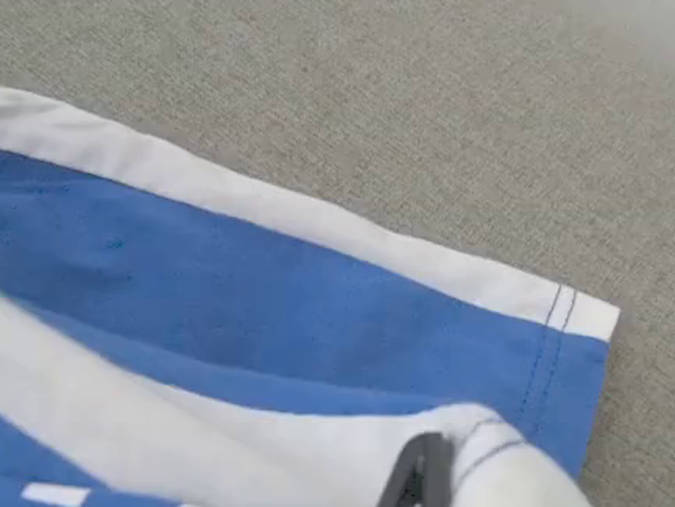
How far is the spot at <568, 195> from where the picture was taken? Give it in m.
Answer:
About 0.251 meters from the camera.
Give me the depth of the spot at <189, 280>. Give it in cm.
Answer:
22.3 centimeters from the camera.
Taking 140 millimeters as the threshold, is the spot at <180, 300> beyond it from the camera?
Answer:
Yes.
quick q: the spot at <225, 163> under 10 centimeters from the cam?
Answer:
No.
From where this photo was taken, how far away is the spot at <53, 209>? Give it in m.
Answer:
0.235 meters or so.
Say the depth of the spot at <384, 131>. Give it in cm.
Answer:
The depth is 26.3 centimeters.
